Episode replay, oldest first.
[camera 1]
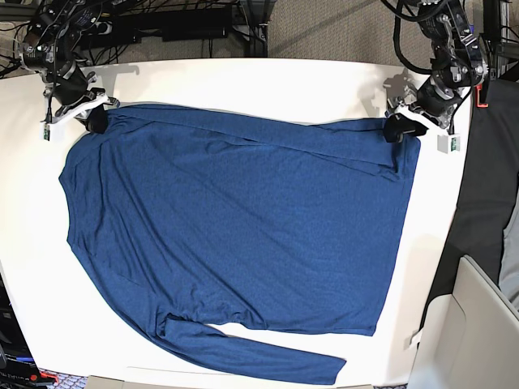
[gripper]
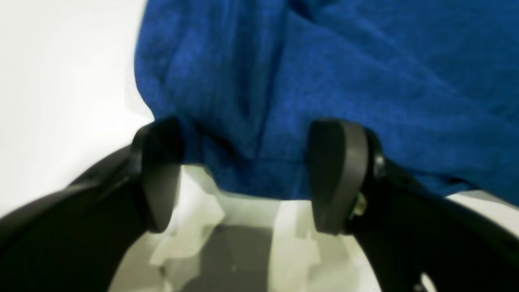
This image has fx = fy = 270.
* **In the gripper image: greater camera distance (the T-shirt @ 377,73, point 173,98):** the T-shirt @ 377,73
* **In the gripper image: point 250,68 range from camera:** 11.0 centimeters
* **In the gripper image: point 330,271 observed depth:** 13.6 centimeters
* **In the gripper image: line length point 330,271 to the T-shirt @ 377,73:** 10.2 centimeters
